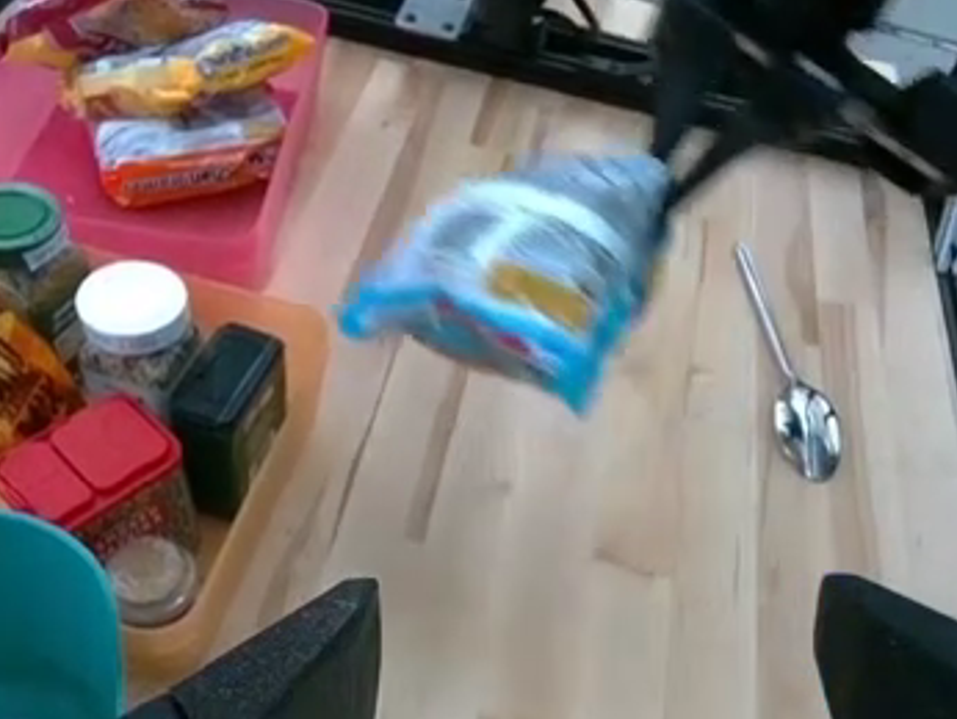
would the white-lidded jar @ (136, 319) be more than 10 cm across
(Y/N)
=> N
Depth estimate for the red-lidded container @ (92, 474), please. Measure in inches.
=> 14.1
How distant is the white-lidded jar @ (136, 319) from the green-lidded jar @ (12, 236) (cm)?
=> 7.5
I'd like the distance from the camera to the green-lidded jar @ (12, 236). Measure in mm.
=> 391
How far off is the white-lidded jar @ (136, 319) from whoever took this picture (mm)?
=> 375
